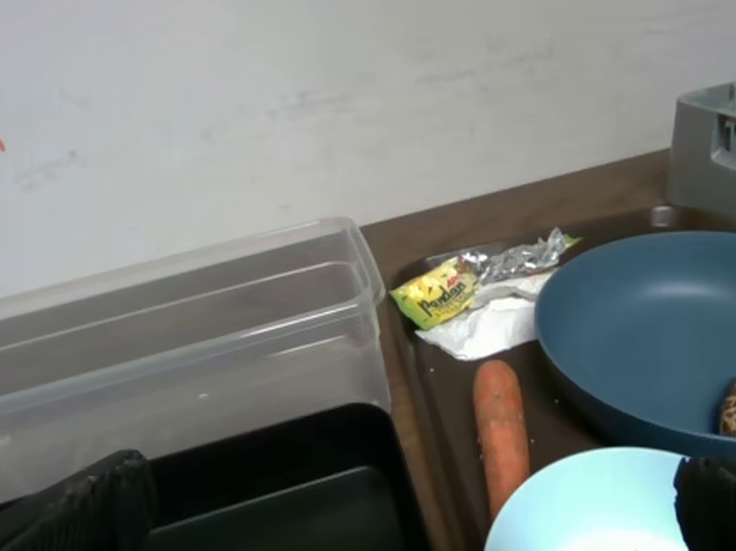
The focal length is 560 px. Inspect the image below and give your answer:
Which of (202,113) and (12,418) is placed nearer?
(12,418)

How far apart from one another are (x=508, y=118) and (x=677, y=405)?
15.79 inches

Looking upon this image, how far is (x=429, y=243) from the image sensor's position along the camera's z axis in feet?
1.854

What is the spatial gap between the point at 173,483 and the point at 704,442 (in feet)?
0.871

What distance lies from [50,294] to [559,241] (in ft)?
1.190

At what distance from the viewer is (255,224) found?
615 mm

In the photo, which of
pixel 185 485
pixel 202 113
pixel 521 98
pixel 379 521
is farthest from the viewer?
pixel 521 98

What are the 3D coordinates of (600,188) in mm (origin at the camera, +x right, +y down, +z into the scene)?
(258, -97, 596)

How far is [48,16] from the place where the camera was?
20.00 inches

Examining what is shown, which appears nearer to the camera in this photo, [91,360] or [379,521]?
[379,521]

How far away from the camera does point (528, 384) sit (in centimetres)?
34.6

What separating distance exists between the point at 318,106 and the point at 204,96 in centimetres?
11.0

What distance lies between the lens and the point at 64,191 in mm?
568

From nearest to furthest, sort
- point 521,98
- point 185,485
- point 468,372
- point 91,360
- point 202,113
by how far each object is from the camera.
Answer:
point 185,485
point 468,372
point 91,360
point 202,113
point 521,98

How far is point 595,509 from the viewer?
236 mm

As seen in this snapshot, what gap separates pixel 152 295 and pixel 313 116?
0.870 ft

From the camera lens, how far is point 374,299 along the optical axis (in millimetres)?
301

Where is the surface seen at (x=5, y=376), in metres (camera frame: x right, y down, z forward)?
(-0.253, 0.071, 0.410)

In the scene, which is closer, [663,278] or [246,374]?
[246,374]

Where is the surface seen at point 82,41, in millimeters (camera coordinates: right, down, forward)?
(-252, -208, 520)

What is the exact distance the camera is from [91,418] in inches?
11.57

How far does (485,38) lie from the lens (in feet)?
1.885

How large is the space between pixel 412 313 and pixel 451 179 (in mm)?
255
